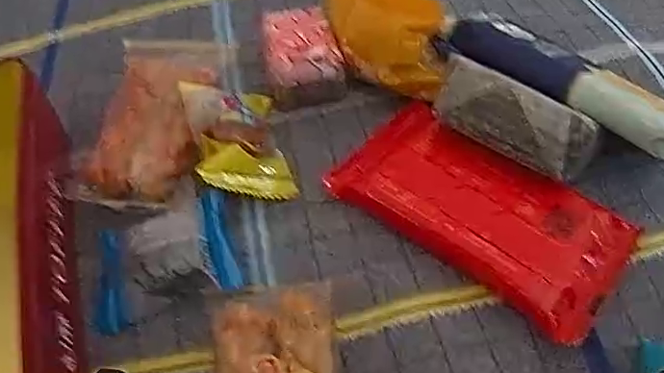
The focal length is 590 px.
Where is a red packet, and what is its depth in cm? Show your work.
Location: (517, 230)
Endpoints: (364, 145), (608, 292)
Span in the image = √((608 - 364)² + (292 - 145)²) = 285 px
Real span ≈ 10.9 cm
Distance from the camera = focal length × real span / span in the image = 590 × 10.9 / 285 = 22.6 cm
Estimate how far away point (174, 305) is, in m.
0.20
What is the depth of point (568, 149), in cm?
21.1
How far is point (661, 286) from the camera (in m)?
0.21
